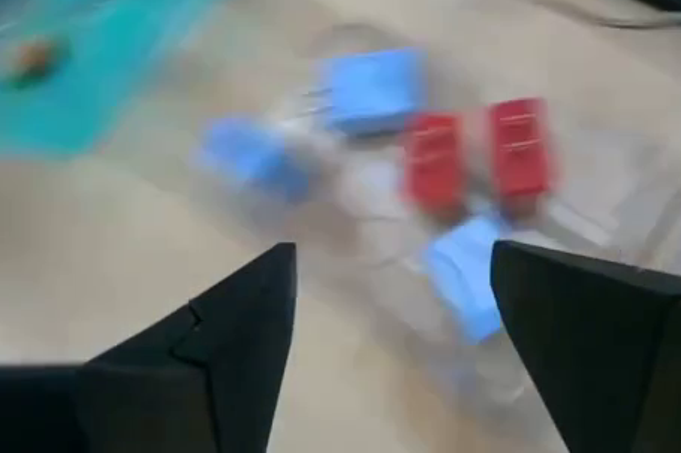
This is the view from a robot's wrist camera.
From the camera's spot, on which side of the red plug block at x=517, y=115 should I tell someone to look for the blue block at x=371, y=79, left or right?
left
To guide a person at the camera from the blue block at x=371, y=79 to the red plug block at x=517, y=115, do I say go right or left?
right
